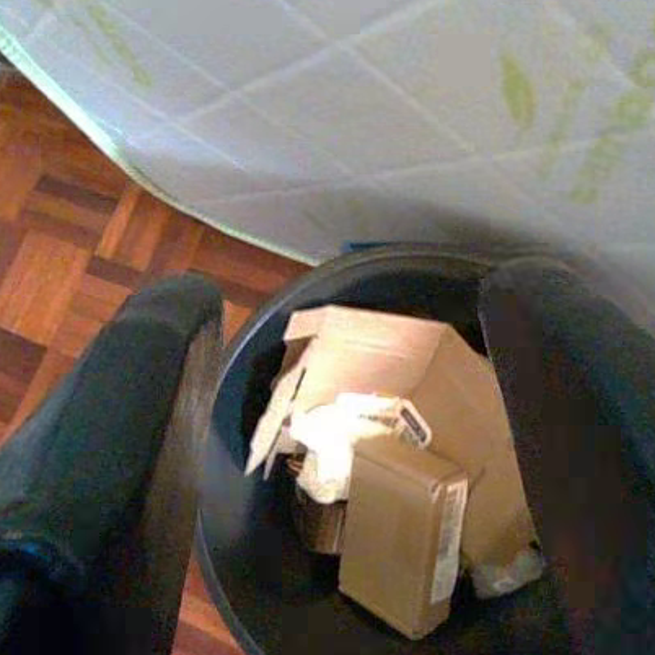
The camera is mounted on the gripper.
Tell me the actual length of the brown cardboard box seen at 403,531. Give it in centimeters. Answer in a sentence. Physically, the brown cardboard box seen at 403,531 is about 13 cm in length.
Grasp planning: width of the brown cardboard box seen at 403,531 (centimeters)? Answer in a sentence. To grasp the brown cardboard box seen at 403,531, the gripper must open about 9 cm.
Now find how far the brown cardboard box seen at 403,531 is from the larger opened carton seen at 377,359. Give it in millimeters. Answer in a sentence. Between the larger opened carton seen at 377,359 and the brown cardboard box seen at 403,531, the distance is 126 mm.
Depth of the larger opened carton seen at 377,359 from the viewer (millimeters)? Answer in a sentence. The camera is separated from the larger opened carton seen at 377,359 by 493 mm.
